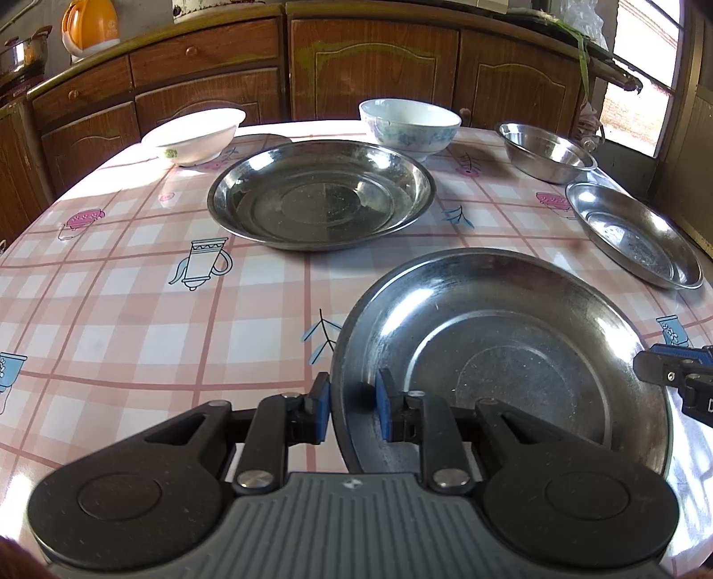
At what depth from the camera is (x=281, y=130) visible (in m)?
0.478

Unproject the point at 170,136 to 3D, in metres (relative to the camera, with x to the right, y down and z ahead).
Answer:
(-0.274, -0.250, 0.391)

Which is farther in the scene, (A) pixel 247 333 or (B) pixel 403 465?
(A) pixel 247 333

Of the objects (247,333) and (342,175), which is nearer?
(247,333)

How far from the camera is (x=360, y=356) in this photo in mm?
164

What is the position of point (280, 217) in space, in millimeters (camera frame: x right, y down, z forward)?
(-68, -80, 295)

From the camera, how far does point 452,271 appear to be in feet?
0.660

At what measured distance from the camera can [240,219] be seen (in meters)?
0.280

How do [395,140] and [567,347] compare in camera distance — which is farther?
[395,140]

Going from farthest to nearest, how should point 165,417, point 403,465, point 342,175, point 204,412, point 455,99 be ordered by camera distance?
point 455,99, point 342,175, point 165,417, point 403,465, point 204,412

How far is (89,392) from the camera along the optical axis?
0.162m

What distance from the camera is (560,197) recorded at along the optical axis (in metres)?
0.365

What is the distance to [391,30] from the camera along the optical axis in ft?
1.724

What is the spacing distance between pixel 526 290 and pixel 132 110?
2.881ft

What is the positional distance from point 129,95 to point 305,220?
2.308 ft

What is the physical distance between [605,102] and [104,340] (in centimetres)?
214.1

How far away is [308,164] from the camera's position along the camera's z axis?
13.81 inches

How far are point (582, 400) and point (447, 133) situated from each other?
0.315 meters

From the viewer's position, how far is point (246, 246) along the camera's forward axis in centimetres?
26.5

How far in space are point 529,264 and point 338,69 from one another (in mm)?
640

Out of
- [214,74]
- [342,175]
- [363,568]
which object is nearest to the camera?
[363,568]

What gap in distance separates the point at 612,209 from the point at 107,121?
1.050 meters

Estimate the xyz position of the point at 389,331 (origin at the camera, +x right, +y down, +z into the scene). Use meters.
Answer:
(0.019, 0.015, 0.183)
